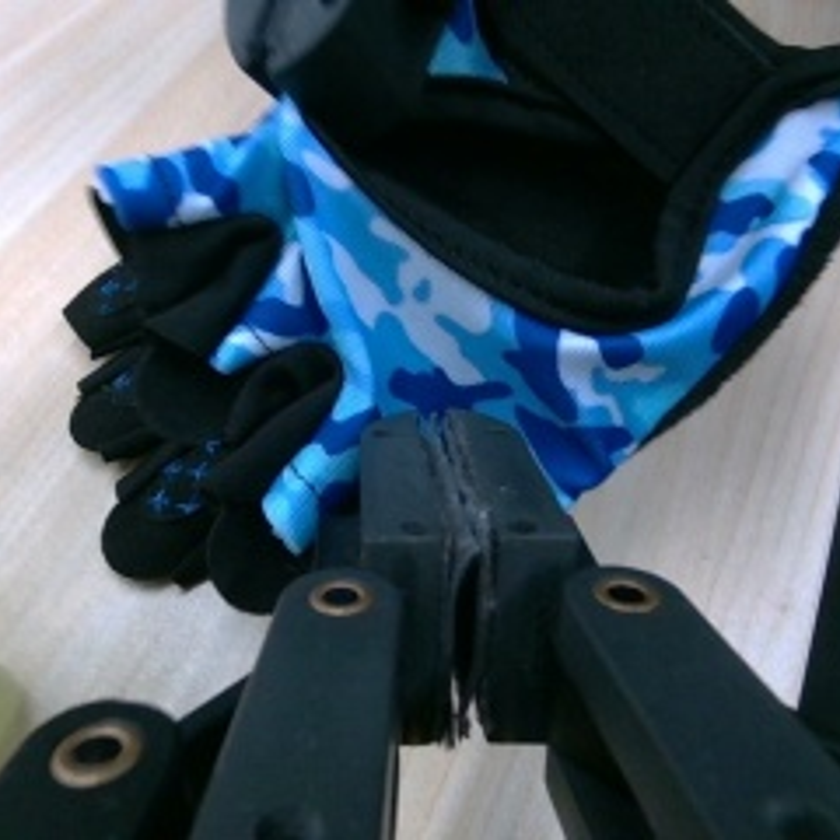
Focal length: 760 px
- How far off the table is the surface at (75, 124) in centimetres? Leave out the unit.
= 0.0
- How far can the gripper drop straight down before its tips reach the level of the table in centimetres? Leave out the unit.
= 3.2
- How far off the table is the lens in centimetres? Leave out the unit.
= 13.4
